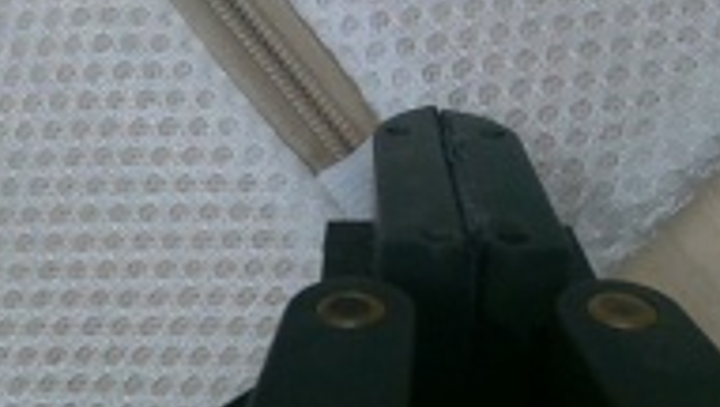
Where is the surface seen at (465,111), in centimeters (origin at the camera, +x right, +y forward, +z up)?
(1.4, 10.7, 1.2)

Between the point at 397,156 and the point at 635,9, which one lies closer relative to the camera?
the point at 397,156

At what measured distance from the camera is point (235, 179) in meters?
0.116

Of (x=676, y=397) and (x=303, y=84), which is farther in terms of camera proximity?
(x=303, y=84)

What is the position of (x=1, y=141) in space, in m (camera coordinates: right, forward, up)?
(-0.053, 0.122, 0.009)

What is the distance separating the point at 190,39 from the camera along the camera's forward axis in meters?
0.117

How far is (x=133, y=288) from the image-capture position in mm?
119

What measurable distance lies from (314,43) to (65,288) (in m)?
0.050

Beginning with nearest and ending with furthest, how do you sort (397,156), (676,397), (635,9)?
1. (676,397)
2. (397,156)
3. (635,9)

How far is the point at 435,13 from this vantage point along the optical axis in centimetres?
11.2

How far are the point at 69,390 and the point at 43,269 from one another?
0.018 metres

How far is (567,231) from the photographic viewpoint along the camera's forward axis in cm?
7.5

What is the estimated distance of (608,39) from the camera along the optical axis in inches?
4.23

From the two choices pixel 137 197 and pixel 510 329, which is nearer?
pixel 510 329

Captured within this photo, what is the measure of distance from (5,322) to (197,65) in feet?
0.154

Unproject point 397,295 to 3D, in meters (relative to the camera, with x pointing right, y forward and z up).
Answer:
(0.003, 0.069, -0.008)

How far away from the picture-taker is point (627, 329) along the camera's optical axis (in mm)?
65

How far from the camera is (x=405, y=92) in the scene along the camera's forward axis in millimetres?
112

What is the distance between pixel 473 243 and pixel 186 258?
0.058 m

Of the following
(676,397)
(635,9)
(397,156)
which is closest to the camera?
(676,397)

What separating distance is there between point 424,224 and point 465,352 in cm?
1.2

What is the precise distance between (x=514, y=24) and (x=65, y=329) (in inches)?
3.03

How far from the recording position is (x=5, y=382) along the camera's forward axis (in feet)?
0.398
